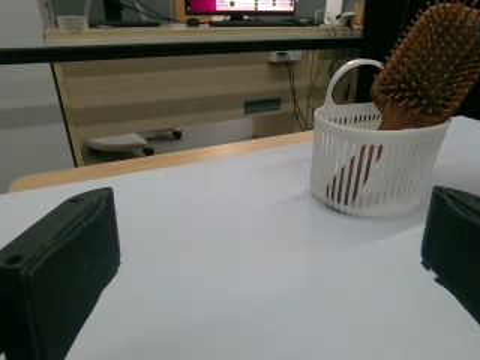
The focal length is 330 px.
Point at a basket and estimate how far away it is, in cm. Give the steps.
Location: (372, 165)
Edges: (315, 122), (433, 160)
Span in pixels = √((433 - 315)² + (160 - 122)²) = 124 px
Actual span ≈ 12.0 cm
Depth = focal length × actual span / span in pixels = 330 × 12.0 / 124 = 31.9 cm
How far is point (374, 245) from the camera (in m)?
0.29
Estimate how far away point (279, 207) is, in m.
0.34
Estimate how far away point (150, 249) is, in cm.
28.2
